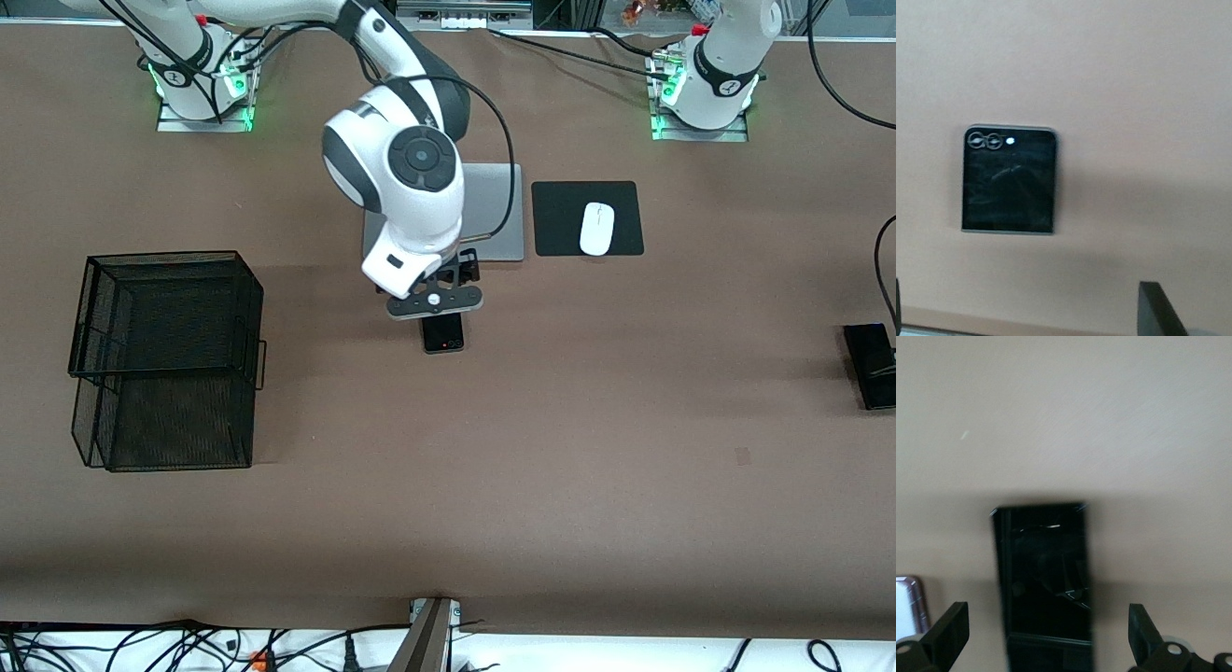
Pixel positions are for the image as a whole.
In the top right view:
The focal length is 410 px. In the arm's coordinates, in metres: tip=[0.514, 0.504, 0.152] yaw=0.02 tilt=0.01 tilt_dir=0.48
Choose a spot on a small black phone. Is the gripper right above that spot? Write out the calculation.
Small black phone: at (1009, 180)
Going straight down, the gripper lands at: (1031, 198)
Offset right in the image ~ -0.017 m
Offset up in the image ~ 0.014 m
Image right, in the arm's axes = (cos(yaw), sin(yaw)) = (cos(0.02), sin(0.02)) = (1.000, 0.020)
Image up, in the arm's axes = (-sin(yaw), cos(yaw)) = (-0.020, 1.000)
Move = offset right * image right + offset up * image up = -0.017 * (1.000, 0.020) + 0.014 * (-0.020, 1.000) = (-0.017, 0.014) m
Goal = tip + move = (0.514, 0.504) + (-0.017, 0.014) = (0.497, 0.518) m
Length of the move = sqrt((-0.017)**2 + 0.014**2) = 0.022 m
Lined up (within 0.02 m)? 0.022 >= 0.02, so no
